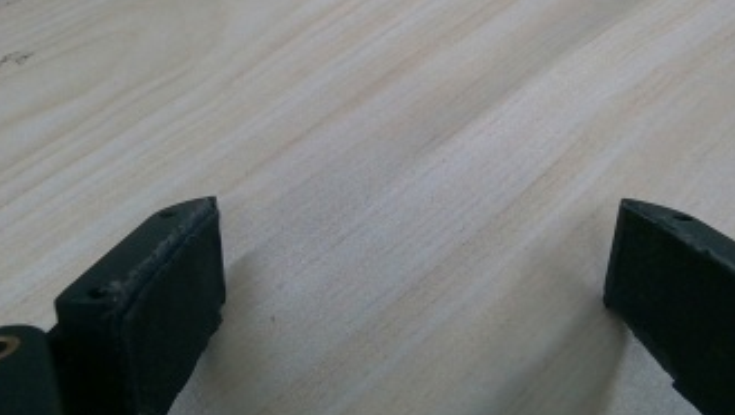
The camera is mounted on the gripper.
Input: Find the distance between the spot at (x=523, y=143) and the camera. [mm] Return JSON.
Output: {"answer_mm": 127}
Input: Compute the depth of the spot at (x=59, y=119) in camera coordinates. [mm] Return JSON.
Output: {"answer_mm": 133}
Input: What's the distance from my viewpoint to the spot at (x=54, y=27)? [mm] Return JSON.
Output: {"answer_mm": 148}
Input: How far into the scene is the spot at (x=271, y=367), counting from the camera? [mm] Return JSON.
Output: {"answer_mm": 105}
